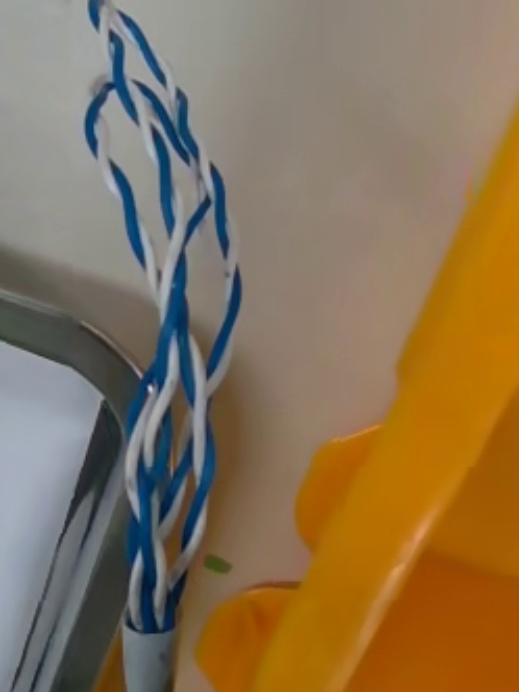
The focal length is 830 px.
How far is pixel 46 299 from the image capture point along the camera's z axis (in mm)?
205

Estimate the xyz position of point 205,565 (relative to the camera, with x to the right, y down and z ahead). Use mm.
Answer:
(-16, 63, 239)

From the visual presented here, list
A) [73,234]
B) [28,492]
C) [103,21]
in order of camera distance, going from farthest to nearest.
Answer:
1. [28,492]
2. [73,234]
3. [103,21]

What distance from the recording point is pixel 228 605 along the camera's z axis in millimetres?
242

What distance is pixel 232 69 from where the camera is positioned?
178 mm

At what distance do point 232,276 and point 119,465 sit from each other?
0.054 metres

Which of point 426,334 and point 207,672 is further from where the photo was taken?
point 207,672

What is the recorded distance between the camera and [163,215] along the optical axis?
185 millimetres

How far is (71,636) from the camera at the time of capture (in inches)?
8.34

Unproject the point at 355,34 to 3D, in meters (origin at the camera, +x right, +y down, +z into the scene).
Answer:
(0.020, -0.065, 0.174)

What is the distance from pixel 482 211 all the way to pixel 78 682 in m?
0.167

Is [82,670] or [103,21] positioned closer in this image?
[103,21]

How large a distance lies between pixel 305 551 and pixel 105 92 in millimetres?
135

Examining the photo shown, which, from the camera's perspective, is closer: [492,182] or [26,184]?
[492,182]

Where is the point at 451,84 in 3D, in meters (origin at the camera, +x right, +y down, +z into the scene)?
(0.040, -0.055, 0.178)

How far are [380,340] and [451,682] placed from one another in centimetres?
7.9

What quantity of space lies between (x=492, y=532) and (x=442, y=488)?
0.298 ft

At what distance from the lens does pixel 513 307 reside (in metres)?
0.127

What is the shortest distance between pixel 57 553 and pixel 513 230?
166 millimetres

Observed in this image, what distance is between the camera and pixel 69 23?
6.92 inches

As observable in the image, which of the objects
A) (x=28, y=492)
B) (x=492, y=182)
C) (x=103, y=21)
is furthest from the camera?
(x=28, y=492)

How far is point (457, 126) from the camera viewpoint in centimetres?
18.2

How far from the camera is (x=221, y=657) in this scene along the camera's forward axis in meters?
0.243
